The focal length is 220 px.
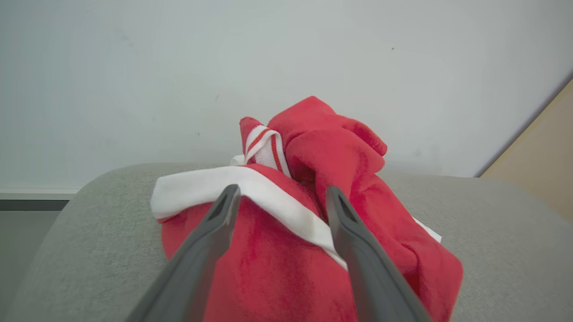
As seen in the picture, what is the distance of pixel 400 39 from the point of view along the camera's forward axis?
17.87 inches

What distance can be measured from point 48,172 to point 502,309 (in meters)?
0.77

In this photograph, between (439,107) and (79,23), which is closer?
(79,23)

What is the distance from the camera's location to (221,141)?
50.3cm

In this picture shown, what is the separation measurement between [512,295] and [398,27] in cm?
48.9

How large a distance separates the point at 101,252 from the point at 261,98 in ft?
1.25

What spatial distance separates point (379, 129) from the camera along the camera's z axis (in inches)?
23.42

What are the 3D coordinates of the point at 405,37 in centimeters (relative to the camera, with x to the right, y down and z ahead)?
(25.6, -29.7, 45.4)

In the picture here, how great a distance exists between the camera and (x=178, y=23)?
34.9 cm

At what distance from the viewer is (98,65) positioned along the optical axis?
0.35m

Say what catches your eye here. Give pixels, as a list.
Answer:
- clothing [313,251]

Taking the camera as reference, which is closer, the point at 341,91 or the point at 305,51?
the point at 305,51

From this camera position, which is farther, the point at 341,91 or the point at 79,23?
the point at 341,91

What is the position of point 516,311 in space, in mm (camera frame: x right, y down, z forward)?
(228, 134, 196)

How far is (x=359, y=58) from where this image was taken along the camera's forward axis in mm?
461

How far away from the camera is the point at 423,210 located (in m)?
0.29

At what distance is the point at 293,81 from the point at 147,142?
0.34 m

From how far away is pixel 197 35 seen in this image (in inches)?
14.42
